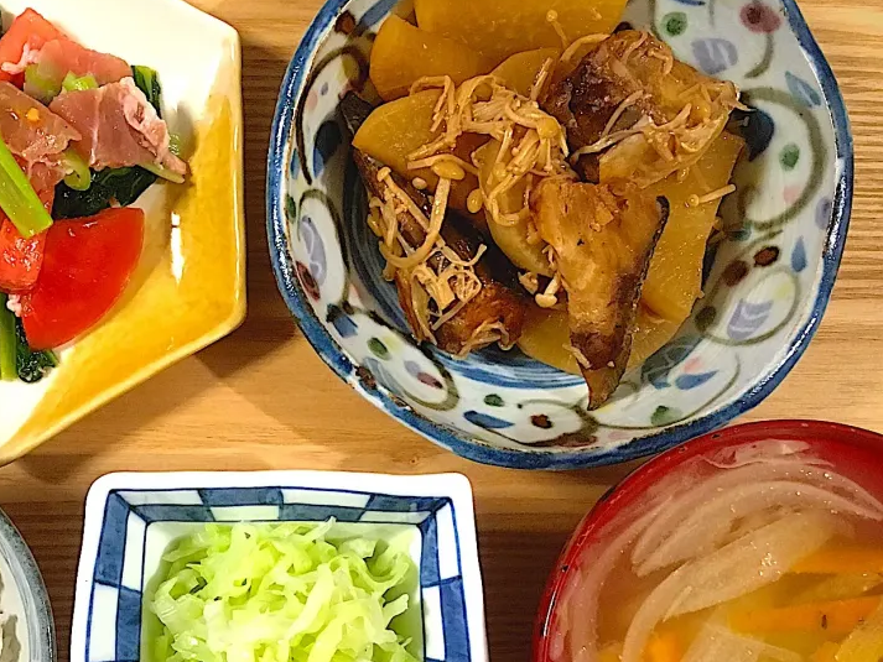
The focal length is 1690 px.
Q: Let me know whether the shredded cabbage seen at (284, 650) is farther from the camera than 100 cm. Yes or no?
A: No.
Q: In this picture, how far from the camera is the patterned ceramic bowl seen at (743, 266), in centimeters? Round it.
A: Somewhere near 40 cm.
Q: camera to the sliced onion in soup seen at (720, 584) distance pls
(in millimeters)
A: Looks like 379 mm.
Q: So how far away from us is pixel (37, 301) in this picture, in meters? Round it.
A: Roughly 0.42 m.
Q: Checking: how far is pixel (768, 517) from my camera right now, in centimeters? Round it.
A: Around 38 cm.
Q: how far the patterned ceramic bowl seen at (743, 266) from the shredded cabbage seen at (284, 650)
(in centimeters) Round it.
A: Just about 14 cm.
